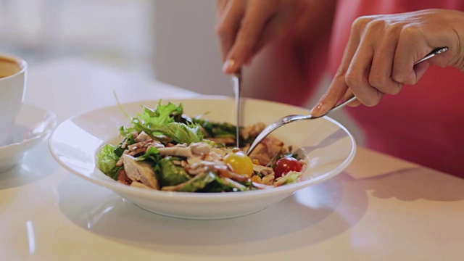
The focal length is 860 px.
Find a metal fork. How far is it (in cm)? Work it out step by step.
Location: (309, 117)
Opposite edges: (246, 151), (446, 48)
Span in pixels = sqrt((446 - 246)^2 + (151 - 48)^2) = 225 px
True span: about 21.6 cm
Distance from the camera = focal length * true span / span in pixels = 860 * 21.6 / 225 = 82.6 cm
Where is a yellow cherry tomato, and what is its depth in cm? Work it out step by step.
Location: (240, 163)
Opposite edges: (227, 154), (252, 172)
Span in pixels = sqrt((252 - 227)^2 + (172 - 154)^2) = 31 px
True span: about 2.6 cm
Distance from the camera = focal length * true span / span in pixels = 860 * 2.6 / 31 = 72.1 cm
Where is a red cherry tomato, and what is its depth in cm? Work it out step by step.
Location: (286, 166)
Opposite edges: (274, 170), (299, 162)
Span in pixels = sqrt((299 - 274)^2 + (170 - 162)^2) = 26 px
True span: about 2.3 cm
Distance from the camera = focal length * true span / span in pixels = 860 * 2.3 / 26 = 76.1 cm
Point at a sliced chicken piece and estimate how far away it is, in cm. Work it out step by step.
Location: (140, 172)
Opposite edges: (122, 157), (158, 186)
Span in pixels = sqrt((158 - 122)^2 + (186 - 157)^2) = 46 px
True span: about 3.8 cm
Distance from the camera = focal length * true span / span in pixels = 860 * 3.8 / 46 = 71.0 cm
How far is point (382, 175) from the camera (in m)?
0.83
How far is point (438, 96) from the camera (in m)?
0.98
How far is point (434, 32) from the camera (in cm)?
75.6
